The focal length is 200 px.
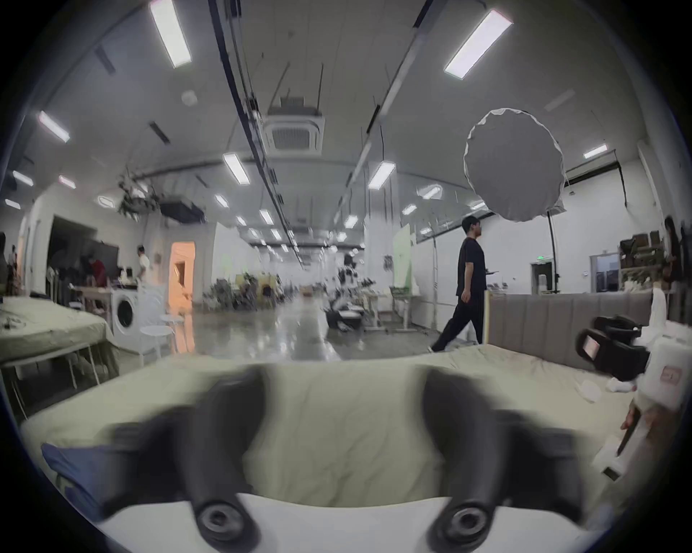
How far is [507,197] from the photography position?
3.711 feet

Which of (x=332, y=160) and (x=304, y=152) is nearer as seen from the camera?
(x=304, y=152)

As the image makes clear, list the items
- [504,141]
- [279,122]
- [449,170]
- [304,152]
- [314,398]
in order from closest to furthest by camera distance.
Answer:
[314,398] < [504,141] < [279,122] < [304,152] < [449,170]

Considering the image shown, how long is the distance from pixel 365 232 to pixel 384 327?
12.115ft

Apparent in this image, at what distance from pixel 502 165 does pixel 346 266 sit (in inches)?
135.54

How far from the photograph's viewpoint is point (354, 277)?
4310mm

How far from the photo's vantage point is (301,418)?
49.9 centimetres

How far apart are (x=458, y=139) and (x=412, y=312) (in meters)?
5.155

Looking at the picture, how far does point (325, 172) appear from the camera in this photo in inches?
270.09

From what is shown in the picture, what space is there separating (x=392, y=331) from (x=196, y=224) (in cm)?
713.8

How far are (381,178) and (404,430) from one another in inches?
195.11

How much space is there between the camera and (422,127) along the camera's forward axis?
14.349 ft

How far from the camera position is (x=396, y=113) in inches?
158.29

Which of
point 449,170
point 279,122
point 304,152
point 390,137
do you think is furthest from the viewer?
point 449,170

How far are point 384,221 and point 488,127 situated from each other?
18.500 ft

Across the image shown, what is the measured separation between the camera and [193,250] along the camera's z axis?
5.769 metres

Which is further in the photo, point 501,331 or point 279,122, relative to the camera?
point 279,122

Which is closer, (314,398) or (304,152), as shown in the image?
(314,398)

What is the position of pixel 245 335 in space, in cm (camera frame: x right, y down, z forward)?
(-182.9, 105.1, 336.6)

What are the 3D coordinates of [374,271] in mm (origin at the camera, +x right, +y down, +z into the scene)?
(887, -196, 6367)

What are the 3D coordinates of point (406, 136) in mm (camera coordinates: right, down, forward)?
(1731, -4092, 4878)

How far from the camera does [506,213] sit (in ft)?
3.922

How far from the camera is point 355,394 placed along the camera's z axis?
0.670m
